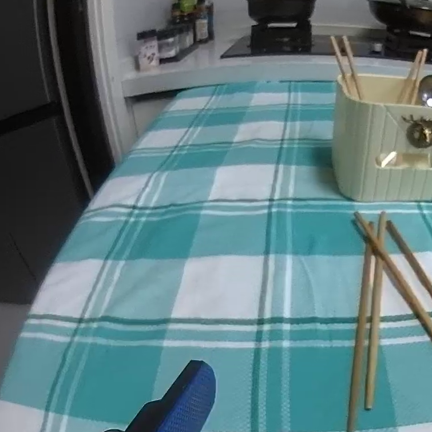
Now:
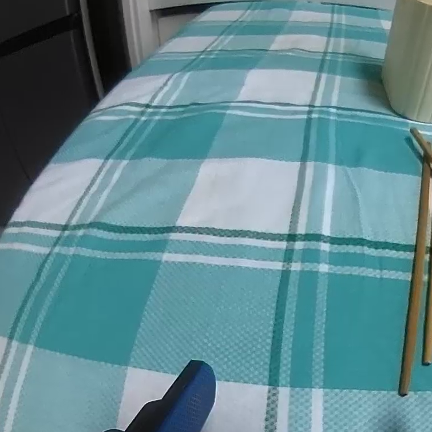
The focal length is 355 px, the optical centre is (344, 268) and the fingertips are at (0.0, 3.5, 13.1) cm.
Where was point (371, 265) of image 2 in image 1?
[323, 338]
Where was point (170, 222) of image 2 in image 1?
[166, 315]
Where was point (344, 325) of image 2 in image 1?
[303, 386]
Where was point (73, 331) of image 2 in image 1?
[98, 403]
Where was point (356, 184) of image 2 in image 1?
[309, 270]
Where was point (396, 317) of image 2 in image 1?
[343, 376]
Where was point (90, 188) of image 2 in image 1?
[96, 286]
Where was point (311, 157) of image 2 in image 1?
[272, 250]
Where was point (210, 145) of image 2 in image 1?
[190, 245]
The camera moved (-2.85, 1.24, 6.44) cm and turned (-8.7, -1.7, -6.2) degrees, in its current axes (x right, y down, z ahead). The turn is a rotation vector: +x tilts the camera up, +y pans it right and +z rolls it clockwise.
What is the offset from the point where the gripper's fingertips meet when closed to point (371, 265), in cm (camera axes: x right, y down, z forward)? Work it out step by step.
Same point in image 1: (323, 338)
Lens distortion: small
Without the rotation = (323, 338) rotated by (8.7, 1.7, 6.2) degrees = (329, 281)
Parallax in x = 329 − 371 = -42 px
Pixels from centre = 329 − 344 = -15 px
Depth = (focal length × move right − pixels from centre × move ahead) / parallax = (355 × (-2.85) − (-15) × 6.44) / (-42) = (-1011.75 − (-96.6)) / (-42) = -915.15 / (-42) = 21.8 cm
Right of the camera = (x − centre x) × depth / focal length = (371 − 344) × 21.8 / 355 = 1.7 cm
Down from the camera = (y − centre y) × depth / focal length = (265 − 268) × 21.8 / 355 = -0.2 cm
Offset = (right, down, depth) − fingertips = (1.7, -0.2, 21.8) − (0.0, 3.5, 13.1) = (1.7, -3.7, 8.7) cm
If I closed now, would that point be between the fingertips? no
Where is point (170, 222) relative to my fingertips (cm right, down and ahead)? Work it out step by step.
Same point in image 1: (166, 315)
Lens distortion: too large to triangulate
Depth by eye ≈ 21.6 cm
Right of the camera ≈ -11.7 cm
Down from the camera ≈ -3.1 cm
Offset = (right, down, depth) − fingertips = (-11.7, -3.1, 21.6) − (0.0, 3.5, 13.1) = (-11.7, -6.6, 8.5) cm
If I closed now, would that point be between the fingertips? no
